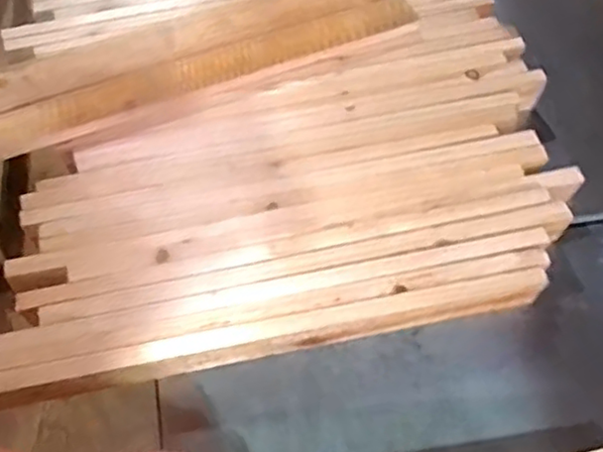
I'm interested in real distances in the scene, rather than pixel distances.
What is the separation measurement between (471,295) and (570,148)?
0.831ft

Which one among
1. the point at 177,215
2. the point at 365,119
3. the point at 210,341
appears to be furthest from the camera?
the point at 365,119

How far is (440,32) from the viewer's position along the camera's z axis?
766 mm

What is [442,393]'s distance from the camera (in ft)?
2.00

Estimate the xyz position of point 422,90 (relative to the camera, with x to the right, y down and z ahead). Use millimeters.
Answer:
(130, -146, 726)

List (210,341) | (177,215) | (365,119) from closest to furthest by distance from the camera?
(210,341) → (177,215) → (365,119)

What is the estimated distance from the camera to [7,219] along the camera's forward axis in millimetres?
1295

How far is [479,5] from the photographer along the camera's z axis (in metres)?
0.80

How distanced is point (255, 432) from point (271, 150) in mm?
274

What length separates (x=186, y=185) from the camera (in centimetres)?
65.0

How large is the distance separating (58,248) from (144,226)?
8.2 cm

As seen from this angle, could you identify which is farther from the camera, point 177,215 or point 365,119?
point 365,119

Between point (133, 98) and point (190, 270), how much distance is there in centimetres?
20.5

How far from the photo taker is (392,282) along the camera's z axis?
0.60 metres

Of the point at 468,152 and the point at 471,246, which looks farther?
the point at 468,152

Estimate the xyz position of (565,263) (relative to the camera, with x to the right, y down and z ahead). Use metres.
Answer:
(0.264, 0.037, 0.680)

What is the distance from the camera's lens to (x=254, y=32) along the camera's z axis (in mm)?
734

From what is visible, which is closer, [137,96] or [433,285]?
[433,285]

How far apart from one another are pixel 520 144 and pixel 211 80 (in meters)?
0.33

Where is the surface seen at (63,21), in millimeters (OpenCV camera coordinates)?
(-270, -233, 746)

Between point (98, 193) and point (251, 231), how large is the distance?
0.512ft

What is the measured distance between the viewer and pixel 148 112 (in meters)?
0.68

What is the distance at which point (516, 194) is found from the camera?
25.83 inches
